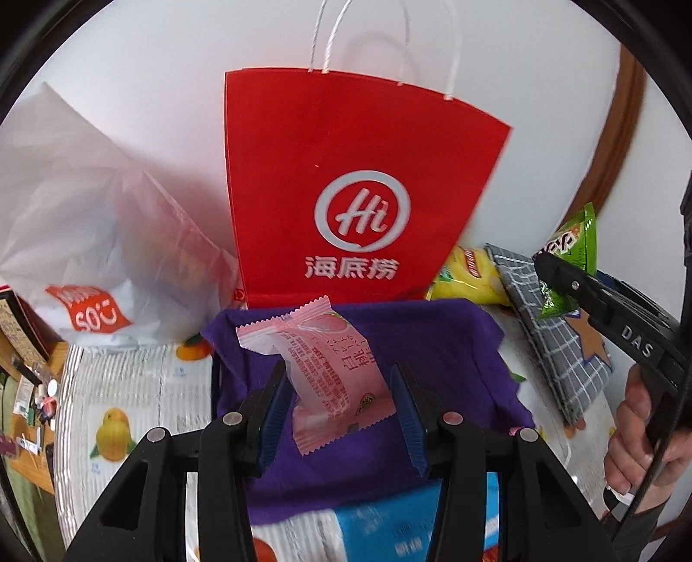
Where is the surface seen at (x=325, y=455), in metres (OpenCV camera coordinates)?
(-0.016, 0.149, 0.224)

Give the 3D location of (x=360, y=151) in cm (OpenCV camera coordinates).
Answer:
(1.4, -11.2, 17.7)

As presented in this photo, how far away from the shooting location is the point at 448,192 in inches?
8.43

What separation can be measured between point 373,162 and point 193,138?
0.697 feet

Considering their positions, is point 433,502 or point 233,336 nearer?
point 433,502

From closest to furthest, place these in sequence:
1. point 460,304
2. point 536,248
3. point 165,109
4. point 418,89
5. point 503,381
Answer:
point 418,89 < point 165,109 < point 503,381 < point 460,304 < point 536,248

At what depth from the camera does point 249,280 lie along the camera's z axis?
0.260m

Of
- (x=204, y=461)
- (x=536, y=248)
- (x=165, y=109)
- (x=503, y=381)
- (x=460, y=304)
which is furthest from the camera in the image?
(x=536, y=248)

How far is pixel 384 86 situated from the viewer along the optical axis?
0.448ft

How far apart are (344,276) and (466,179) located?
0.158 meters

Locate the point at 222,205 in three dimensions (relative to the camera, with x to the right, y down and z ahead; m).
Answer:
(-0.152, -0.122, 0.302)

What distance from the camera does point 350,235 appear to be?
24.0cm

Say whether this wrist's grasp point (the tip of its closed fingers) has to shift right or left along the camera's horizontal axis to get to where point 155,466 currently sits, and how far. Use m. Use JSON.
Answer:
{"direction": "left", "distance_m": 0.050}

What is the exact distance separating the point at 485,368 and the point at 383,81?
0.328 metres

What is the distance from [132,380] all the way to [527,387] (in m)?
0.520

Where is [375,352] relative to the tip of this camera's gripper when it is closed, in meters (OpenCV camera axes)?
(0.040, 0.027, 0.179)

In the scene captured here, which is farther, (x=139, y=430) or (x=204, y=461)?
(x=139, y=430)

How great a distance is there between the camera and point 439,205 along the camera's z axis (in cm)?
22.5

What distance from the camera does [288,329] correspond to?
11.6cm

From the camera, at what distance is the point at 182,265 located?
0.221 m

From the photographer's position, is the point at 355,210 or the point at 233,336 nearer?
the point at 355,210

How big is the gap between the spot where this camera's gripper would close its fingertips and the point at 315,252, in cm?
14.6

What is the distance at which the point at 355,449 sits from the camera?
0.232 m

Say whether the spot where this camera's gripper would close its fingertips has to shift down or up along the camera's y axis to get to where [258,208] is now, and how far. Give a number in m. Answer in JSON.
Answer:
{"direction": "up", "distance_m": 0.110}

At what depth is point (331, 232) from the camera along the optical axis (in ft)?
0.767

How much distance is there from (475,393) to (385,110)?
1.028 feet

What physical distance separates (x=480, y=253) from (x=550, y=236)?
29.9 cm
